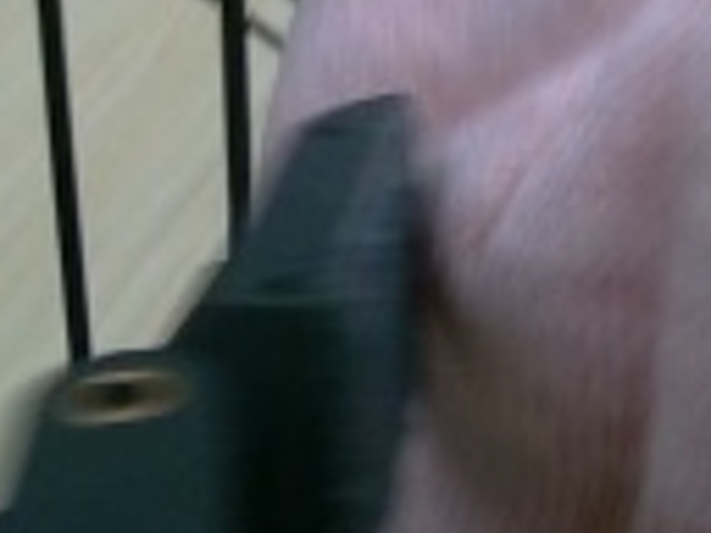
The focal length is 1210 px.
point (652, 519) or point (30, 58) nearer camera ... point (652, 519)
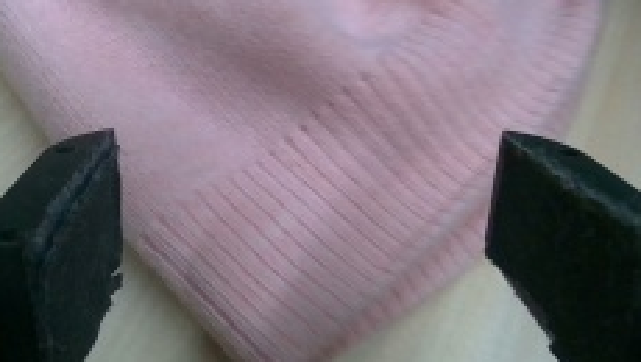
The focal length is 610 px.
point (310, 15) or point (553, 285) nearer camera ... point (553, 285)
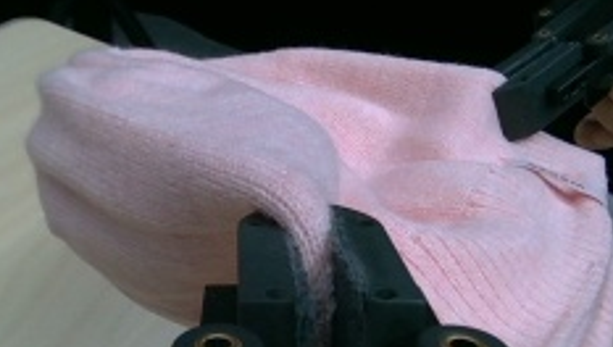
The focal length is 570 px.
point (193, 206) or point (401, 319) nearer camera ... point (401, 319)
